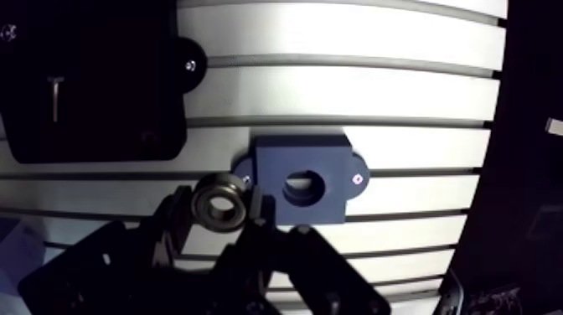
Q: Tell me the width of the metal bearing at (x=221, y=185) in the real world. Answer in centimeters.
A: 2.9
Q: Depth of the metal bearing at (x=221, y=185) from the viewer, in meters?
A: 0.166
